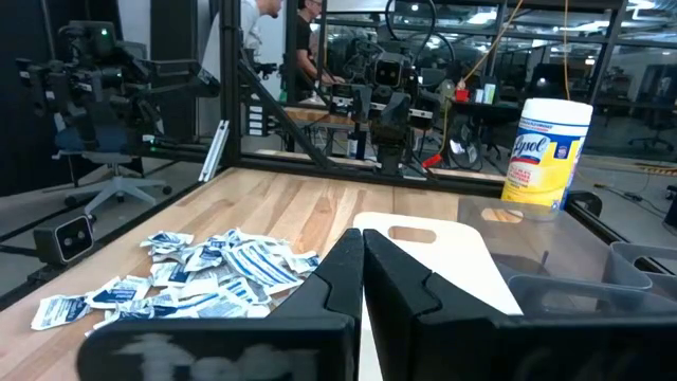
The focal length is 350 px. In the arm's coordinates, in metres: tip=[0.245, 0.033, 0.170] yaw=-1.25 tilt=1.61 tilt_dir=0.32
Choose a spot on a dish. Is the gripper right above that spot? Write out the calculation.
Dish: at (465, 259)
Spot straight below the gripper: below the image
Gap right in the image ≈ 0.125 m
Gap up in the image ≈ 0.215 m
Image right, in the arm's axes = (cos(yaw), sin(yaw)) = (cos(-1.25), sin(-1.25)) = (0.315, -0.949)
Image up, in the arm's axes = (-sin(yaw), cos(yaw)) = (0.949, 0.315)
Move = gap right × image right + gap up × image up = 0.125 × (0.315, -0.949) + 0.215 × (0.949, 0.315) = (0.243, -0.051) m
Goal = tip + move = (0.245, 0.033) + (0.243, -0.051) = (0.488, -0.018) m
Length of the move = √(0.243² + (-0.051)²) = 0.248 m
Lined up (within 0.02 m)? 0.248 ≥ 0.02, so no
